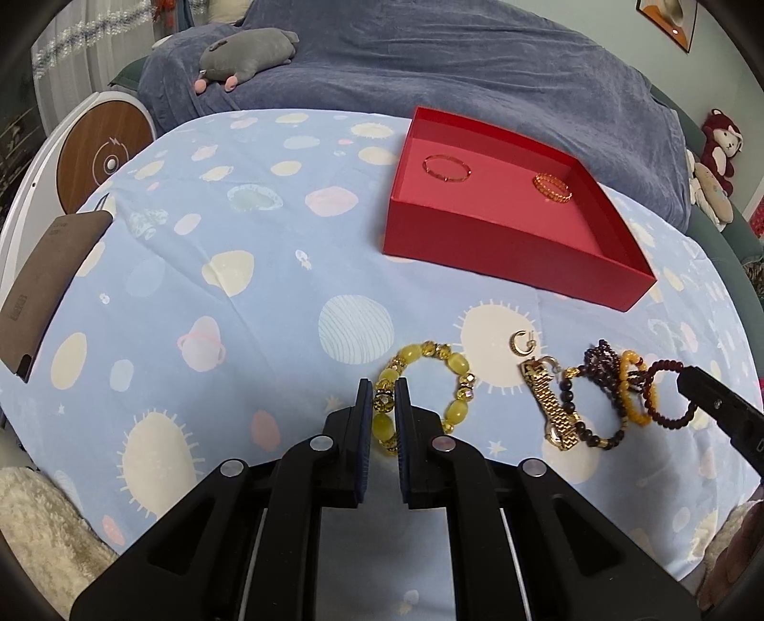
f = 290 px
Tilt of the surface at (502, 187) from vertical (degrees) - 89°
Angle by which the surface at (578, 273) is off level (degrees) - 88°
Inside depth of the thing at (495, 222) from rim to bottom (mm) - 48 mm
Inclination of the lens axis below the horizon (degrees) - 55°
